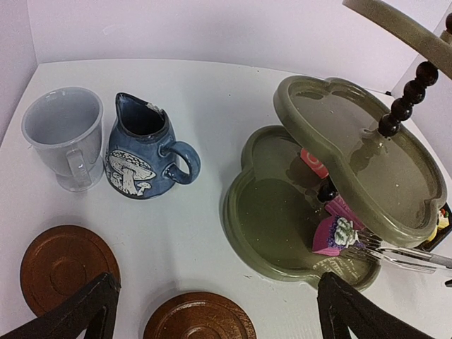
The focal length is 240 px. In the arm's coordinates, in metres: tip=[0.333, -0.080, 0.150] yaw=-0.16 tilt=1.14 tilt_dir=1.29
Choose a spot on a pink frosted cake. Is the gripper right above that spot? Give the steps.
Pink frosted cake: at (332, 235)
Where the gripper would land: (181, 310)
Error right in the image ≈ 0.165 m
Error up in the image ≈ 0.079 m
Image right, in the arm's axes = (cos(yaw), sin(yaw)) = (cos(-0.16), sin(-0.16)) = (0.987, -0.159)
Image up, in the arm's axes = (-sin(yaw), cos(yaw)) = (0.159, 0.987)
Move = error right · image right + error up · image up = 0.165 · (0.987, -0.159) + 0.079 · (0.159, 0.987) = (0.175, 0.052) m
Goal = tip + move = (0.333, -0.080) + (0.175, 0.052) = (0.508, -0.028) m
Distance to move = √(0.175² + 0.052²) = 0.183 m
Lined up (within 0.02 m)? 0.183 ≥ 0.02, so no
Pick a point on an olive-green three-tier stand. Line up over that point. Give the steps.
Olive-green three-tier stand: at (263, 212)
Where the gripper would land: (181, 310)
Error right in the image ≈ 0.094 m
Error up in the image ≈ 0.123 m
Image right, in the arm's axes = (cos(yaw), sin(yaw)) = (cos(-0.16), sin(-0.16)) = (0.987, -0.159)
Image up, in the arm's axes = (-sin(yaw), cos(yaw)) = (0.159, 0.987)
Move = error right · image right + error up · image up = 0.094 · (0.987, -0.159) + 0.123 · (0.159, 0.987) = (0.112, 0.106) m
Goal = tip + move = (0.333, -0.080) + (0.112, 0.106) = (0.445, 0.026) m
Distance to move = √(0.112² + 0.106²) = 0.154 m
Lined up already (within 0.02 m)? 0.154 ≥ 0.02, so no
